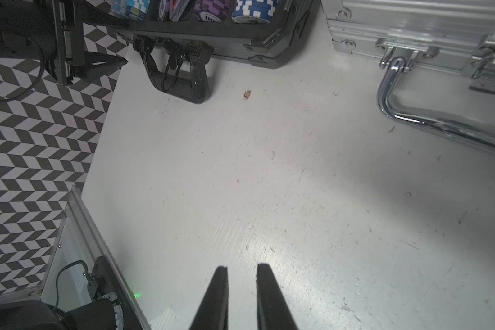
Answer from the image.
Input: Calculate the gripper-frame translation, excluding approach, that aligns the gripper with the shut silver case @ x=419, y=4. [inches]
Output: right: 4.0 in, then up: 4.1 in
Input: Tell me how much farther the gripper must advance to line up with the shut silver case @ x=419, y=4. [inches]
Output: 2.8 in
